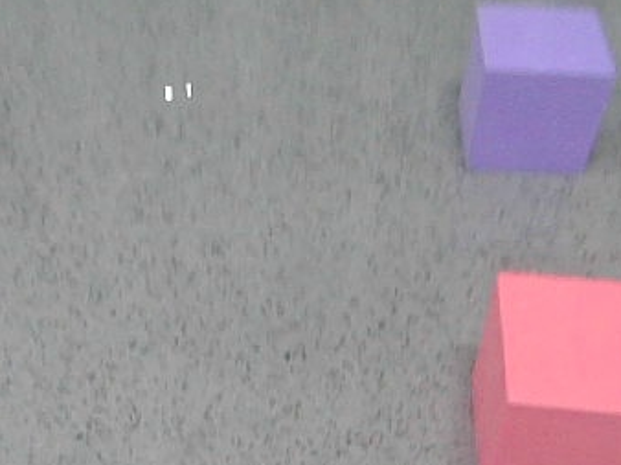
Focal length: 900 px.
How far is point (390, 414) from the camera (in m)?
0.35
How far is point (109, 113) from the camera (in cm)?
47.8
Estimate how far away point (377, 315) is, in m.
0.39
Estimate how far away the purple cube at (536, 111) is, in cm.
43.6
